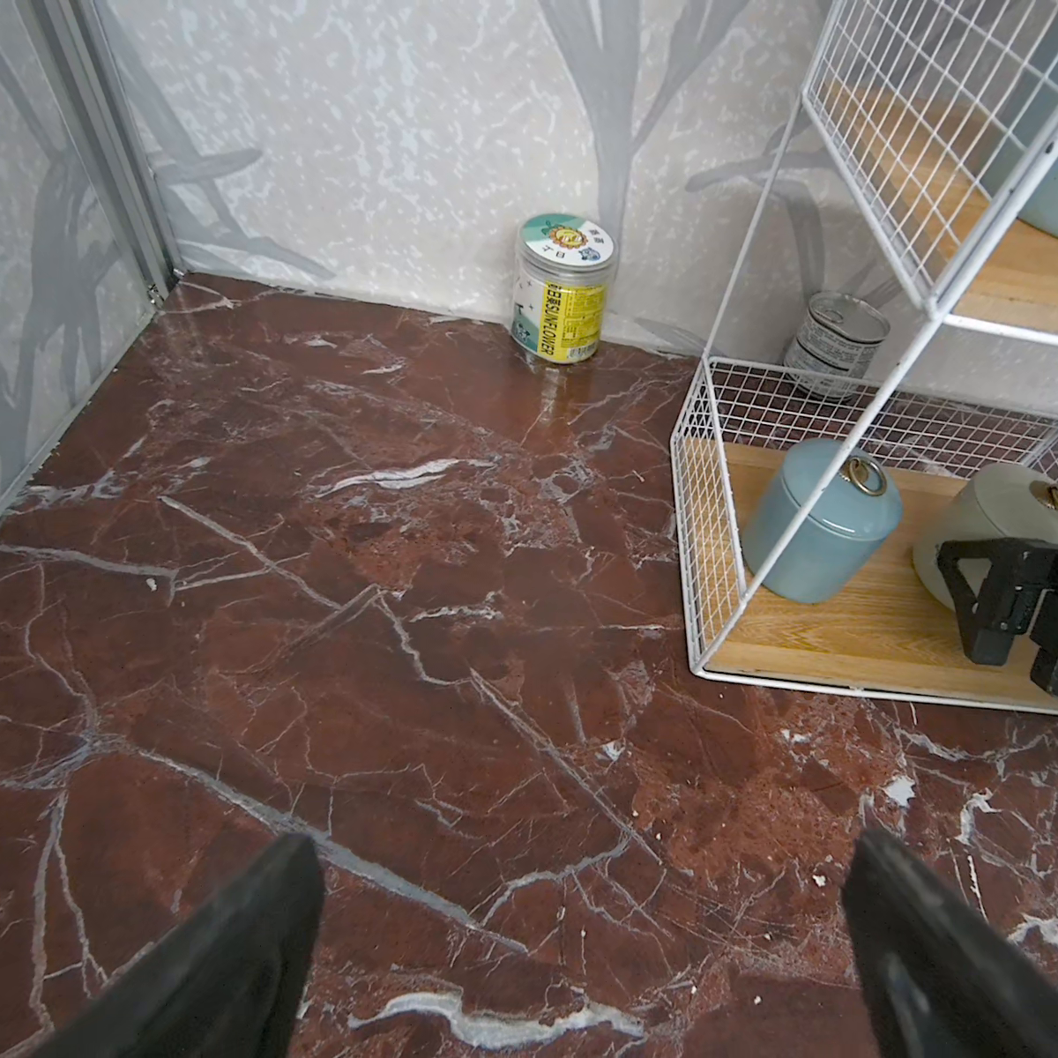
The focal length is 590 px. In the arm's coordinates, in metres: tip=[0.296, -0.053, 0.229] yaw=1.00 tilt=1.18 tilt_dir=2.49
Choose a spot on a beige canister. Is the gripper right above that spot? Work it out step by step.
Beige canister: pixel (1010, 501)
Spot straight below the gripper: (491, 987)
Error right in the picture ~ 0.296 m
Error up in the picture ~ 0.227 m
Picture right, in the arm's axes = (cos(yaw), sin(yaw)) = (cos(1.00), sin(1.00)) = (0.540, 0.841)
Picture up, in the arm's axes = (-sin(yaw), cos(yaw)) = (-0.841, 0.540)
Move = error right * picture right + error up * picture up = 0.296 * (0.540, 0.841) + 0.227 * (-0.841, 0.540) = (-0.031, 0.372) m
Goal = tip + move = (0.296, -0.053) + (-0.031, 0.372) = (0.265, 0.319) m
Length of the move = sqrt((-0.031)**2 + 0.372**2) = 0.373 m
Lined up (within 0.02 m)? 0.373 >= 0.02, so no
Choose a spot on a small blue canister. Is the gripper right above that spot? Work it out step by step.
Small blue canister: pixel (852, 519)
Spot straight below the gripper: (491, 987)
Error right in the picture ~ 0.183 m
Error up in the picture ~ 0.200 m
Picture right, in the arm's axes = (cos(yaw), sin(yaw)) = (cos(1.00), sin(1.00)) = (0.540, 0.841)
Picture up, in the arm's axes = (-sin(yaw), cos(yaw)) = (-0.841, 0.540)
Move = error right * picture right + error up * picture up = 0.183 * (0.540, 0.841) + 0.200 * (-0.841, 0.540) = (-0.069, 0.262) m
Goal = tip + move = (0.296, -0.053) + (-0.069, 0.262) = (0.227, 0.209) m
Length of the move = sqrt((-0.069)**2 + 0.262**2) = 0.271 m
Lined up (within 0.02 m)? 0.271 >= 0.02, so no
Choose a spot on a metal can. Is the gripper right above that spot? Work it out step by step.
Metal can: pixel (563, 266)
Spot straight below the gripper: (491, 987)
Error right in the picture ~ 0.011 m
Error up in the picture ~ 0.418 m
Picture right, in the arm's axes = (cos(yaw), sin(yaw)) = (cos(1.00), sin(1.00)) = (0.540, 0.841)
Picture up, in the arm's axes = (-sin(yaw), cos(yaw)) = (-0.841, 0.540)
Move = error right * picture right + error up * picture up = 0.011 * (0.540, 0.841) + 0.418 * (-0.841, 0.540) = (-0.346, 0.235) m
Goal = tip + move = (0.296, -0.053) + (-0.346, 0.235) = (-0.050, 0.182) m
Length of the move = sqrt((-0.346)**2 + 0.235**2) = 0.418 m
Lined up (within 0.02 m)? 0.418 >= 0.02, so no
